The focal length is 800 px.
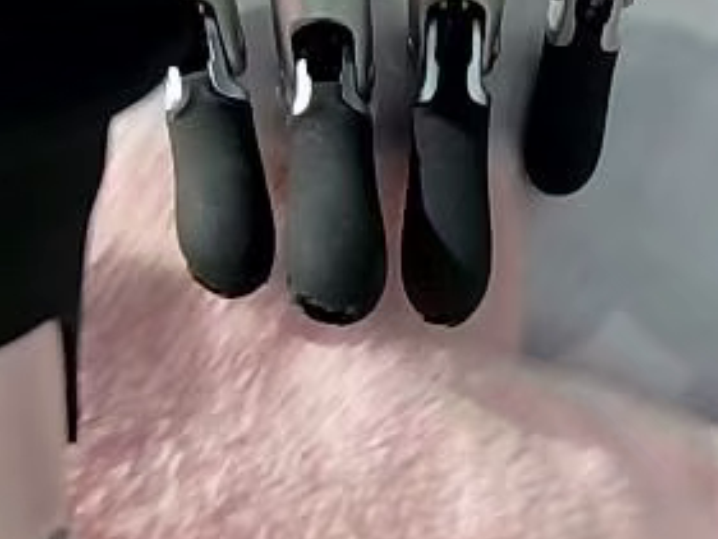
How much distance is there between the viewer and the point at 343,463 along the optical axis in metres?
0.12

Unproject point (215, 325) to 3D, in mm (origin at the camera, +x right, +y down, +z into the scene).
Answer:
(-21, 8, 122)

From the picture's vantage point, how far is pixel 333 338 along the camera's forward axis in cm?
12.6

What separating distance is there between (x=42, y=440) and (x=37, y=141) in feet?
0.12

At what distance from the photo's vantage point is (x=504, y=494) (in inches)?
4.79

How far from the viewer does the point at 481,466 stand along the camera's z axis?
122 mm

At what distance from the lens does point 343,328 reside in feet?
0.42

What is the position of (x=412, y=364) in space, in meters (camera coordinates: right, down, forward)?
(0.009, 0.015, 0.127)

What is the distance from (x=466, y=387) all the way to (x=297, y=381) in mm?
27

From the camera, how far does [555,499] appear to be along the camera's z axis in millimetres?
125

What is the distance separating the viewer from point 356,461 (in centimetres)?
11.6

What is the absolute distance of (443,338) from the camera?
0.432 ft

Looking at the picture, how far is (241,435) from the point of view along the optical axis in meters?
0.11

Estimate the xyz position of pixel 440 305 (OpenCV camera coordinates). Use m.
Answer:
(0.011, 0.005, 0.112)

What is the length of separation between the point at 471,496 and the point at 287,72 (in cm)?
7.0

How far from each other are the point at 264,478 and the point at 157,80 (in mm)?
63

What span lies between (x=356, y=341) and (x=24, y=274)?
6.4cm
